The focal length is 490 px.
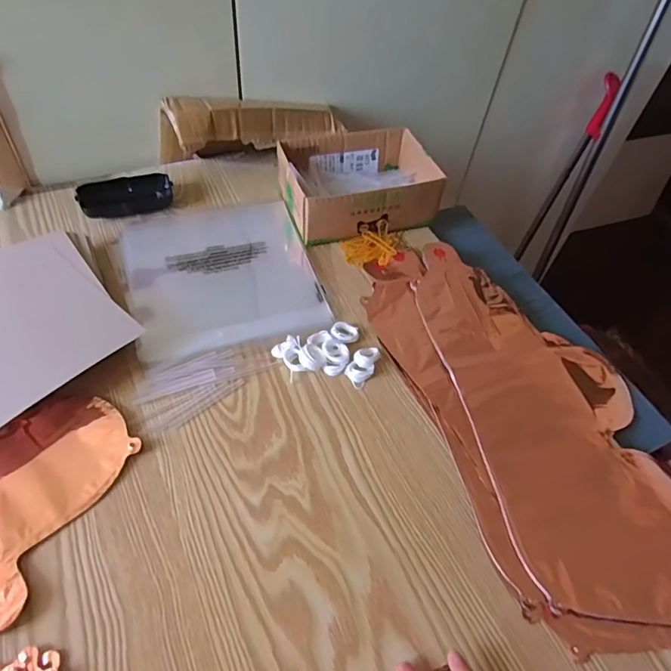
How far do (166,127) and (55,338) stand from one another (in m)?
0.343

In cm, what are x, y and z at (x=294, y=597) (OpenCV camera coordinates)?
(-3.1, 19.9, 37.5)

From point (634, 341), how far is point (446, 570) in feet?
6.041

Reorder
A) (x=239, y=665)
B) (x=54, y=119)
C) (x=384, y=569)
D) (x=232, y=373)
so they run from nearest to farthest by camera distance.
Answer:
(x=239, y=665)
(x=384, y=569)
(x=232, y=373)
(x=54, y=119)

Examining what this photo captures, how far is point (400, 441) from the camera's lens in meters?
0.463

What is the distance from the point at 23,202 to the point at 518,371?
2.078ft

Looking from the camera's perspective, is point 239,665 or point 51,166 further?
point 51,166

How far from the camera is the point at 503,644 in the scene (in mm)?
368

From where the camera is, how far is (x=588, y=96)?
1034mm

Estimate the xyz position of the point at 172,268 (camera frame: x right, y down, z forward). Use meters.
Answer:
(-0.187, -0.077, 0.565)

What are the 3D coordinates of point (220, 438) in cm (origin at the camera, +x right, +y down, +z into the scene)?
(-10.5, 9.4, 44.9)

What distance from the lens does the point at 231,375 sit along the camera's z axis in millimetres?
487

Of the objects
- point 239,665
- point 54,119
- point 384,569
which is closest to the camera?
point 239,665

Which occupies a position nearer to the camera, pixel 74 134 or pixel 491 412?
pixel 491 412

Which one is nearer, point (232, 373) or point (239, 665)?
point (239, 665)

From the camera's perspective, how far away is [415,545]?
406mm

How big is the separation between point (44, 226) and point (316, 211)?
0.335 m

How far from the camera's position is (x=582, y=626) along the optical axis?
0.378m

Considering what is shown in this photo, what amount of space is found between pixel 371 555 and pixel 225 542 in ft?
0.387

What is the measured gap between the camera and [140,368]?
1.591ft

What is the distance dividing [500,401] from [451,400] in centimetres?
5.7

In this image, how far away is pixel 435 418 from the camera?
0.477 metres

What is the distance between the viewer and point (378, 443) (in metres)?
0.459
